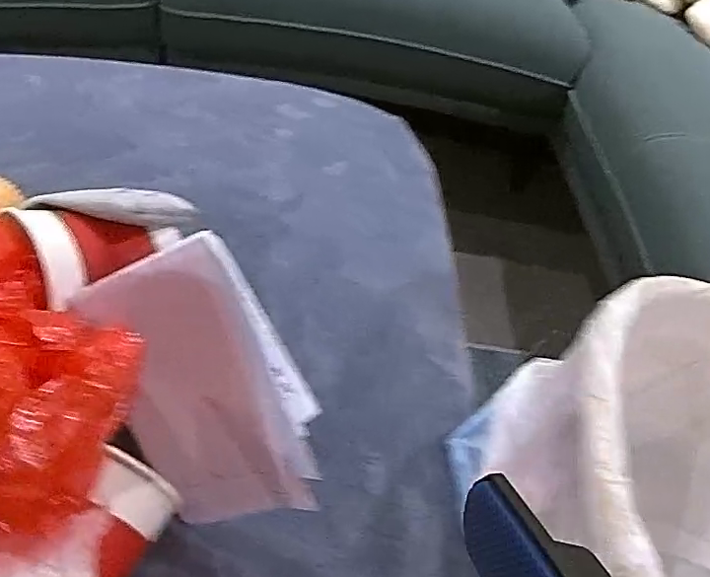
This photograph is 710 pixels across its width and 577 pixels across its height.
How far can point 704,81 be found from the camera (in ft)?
3.016

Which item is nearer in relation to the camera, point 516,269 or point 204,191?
point 204,191

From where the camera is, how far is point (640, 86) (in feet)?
2.773

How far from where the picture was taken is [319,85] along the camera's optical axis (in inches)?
37.77

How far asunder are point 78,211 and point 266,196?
0.522 feet

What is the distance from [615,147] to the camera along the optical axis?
817 mm

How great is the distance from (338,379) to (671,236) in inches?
22.05

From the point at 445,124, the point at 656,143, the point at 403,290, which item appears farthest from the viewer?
the point at 445,124

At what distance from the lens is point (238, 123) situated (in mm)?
435

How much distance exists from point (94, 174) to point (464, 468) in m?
0.288

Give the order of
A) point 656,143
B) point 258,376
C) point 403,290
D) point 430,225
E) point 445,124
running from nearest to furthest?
1. point 258,376
2. point 403,290
3. point 430,225
4. point 656,143
5. point 445,124

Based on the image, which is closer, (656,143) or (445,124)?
(656,143)

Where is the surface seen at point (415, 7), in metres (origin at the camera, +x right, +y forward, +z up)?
(0.109, 0.867, 0.425)

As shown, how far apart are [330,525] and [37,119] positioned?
341 millimetres

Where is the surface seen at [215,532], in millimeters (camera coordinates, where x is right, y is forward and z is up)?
(-58, 248, -107)

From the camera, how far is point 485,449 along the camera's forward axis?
29.8cm

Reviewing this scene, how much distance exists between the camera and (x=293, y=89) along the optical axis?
482mm

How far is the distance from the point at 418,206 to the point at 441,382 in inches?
5.49

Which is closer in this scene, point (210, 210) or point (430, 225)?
point (210, 210)

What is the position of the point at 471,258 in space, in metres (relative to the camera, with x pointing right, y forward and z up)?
(0.209, 1.076, 0.053)

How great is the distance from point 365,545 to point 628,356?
19.0 cm

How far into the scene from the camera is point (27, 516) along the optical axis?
0.144 m

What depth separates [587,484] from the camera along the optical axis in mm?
204
